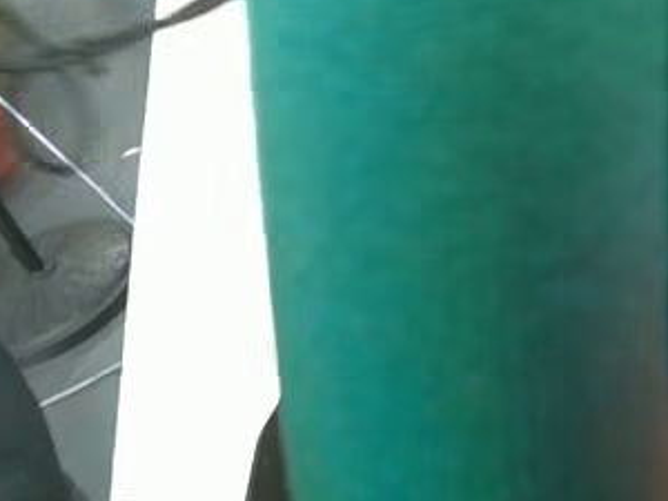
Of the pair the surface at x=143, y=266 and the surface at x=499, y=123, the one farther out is the surface at x=143, y=266.
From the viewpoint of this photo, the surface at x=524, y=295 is 50 mm away.
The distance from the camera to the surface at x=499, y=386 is 52 mm.
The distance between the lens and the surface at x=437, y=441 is 53 mm.
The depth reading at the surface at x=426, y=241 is 50 mm.
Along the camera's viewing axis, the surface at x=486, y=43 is 47 mm out.
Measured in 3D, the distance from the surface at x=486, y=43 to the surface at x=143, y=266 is 350 mm.
